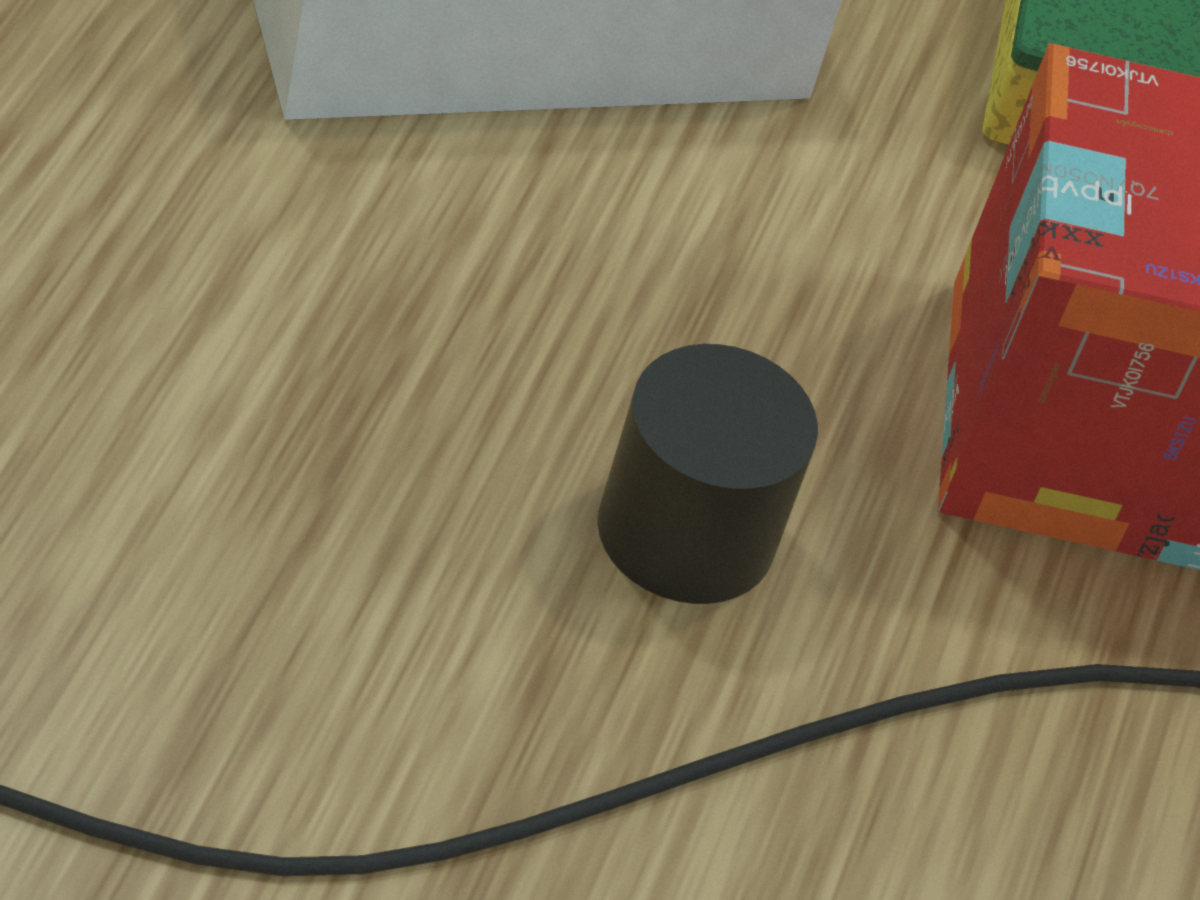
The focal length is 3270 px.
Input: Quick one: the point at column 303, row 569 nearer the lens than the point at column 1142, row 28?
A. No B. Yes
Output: B.
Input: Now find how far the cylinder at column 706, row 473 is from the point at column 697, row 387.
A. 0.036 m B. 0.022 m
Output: B.
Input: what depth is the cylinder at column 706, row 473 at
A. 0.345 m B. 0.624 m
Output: B.
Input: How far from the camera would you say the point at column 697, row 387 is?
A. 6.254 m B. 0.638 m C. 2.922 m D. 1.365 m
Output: B.
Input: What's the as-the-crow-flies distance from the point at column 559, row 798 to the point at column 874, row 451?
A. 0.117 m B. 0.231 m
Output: A.
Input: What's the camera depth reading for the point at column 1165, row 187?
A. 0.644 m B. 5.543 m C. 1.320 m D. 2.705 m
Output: A.
